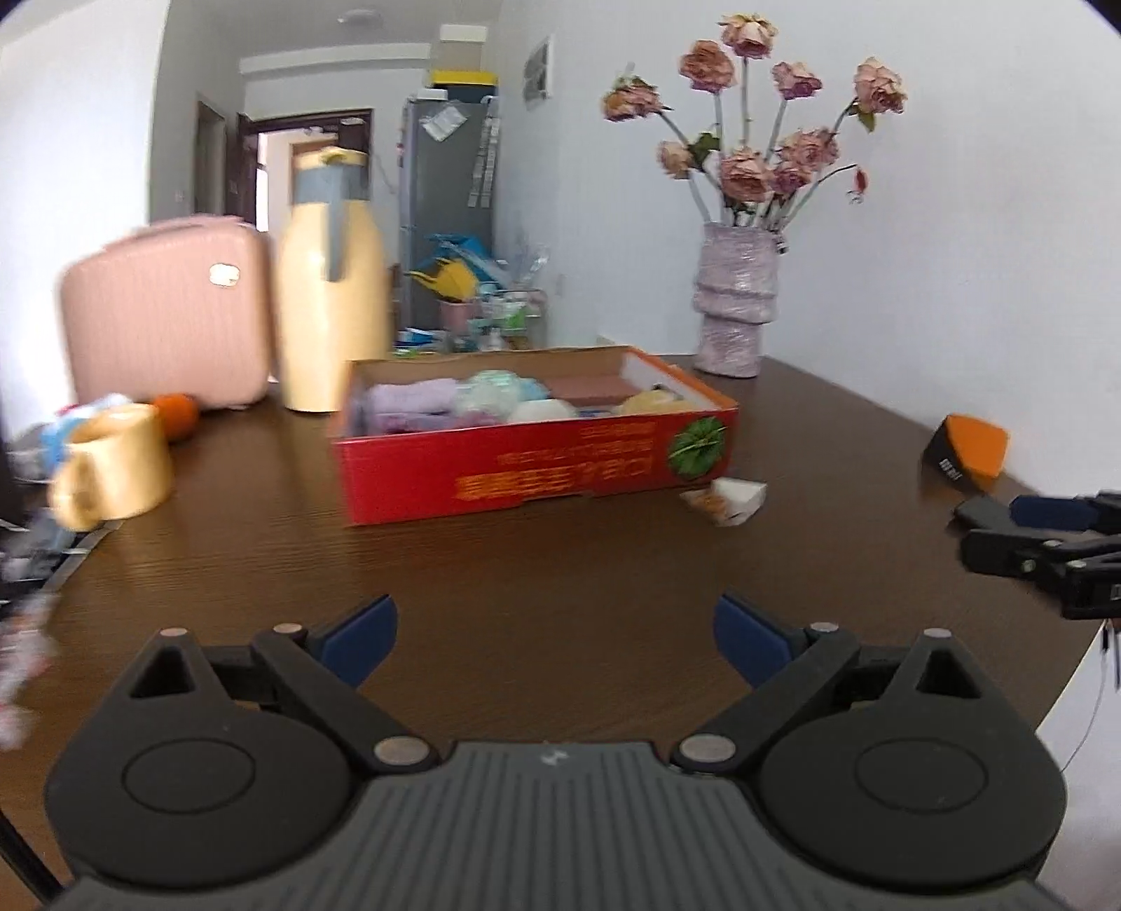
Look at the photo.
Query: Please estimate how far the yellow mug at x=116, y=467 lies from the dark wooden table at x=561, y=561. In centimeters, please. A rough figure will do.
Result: Approximately 38cm.
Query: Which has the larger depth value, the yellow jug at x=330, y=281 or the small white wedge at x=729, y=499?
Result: The yellow jug.
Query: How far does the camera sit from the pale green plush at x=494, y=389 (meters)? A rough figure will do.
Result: Approximately 0.43m.
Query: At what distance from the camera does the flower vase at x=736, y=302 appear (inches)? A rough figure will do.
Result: Approximately 29in.
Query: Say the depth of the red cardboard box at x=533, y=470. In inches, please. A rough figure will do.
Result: Approximately 15in.
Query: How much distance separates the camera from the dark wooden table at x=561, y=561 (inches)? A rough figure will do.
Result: Approximately 14in.
